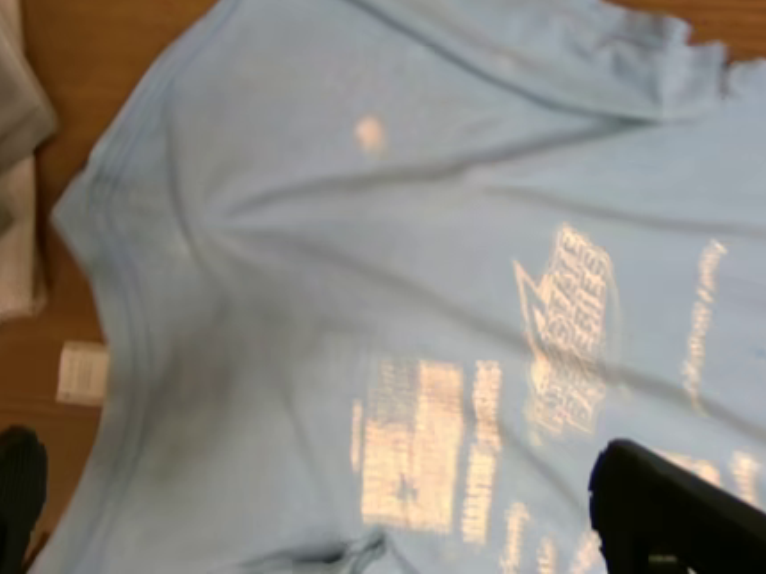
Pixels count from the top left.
Looking down the gripper's axis, the fingertips are behind the white label @ (84, 357) by 0.16 meters.
Distance from the fingertips to the T-shirt @ (476, 236): 0.23 meters.
The horizontal offset in the image from the tool tip to the white label @ (84, 357) is 0.12 meters to the left.
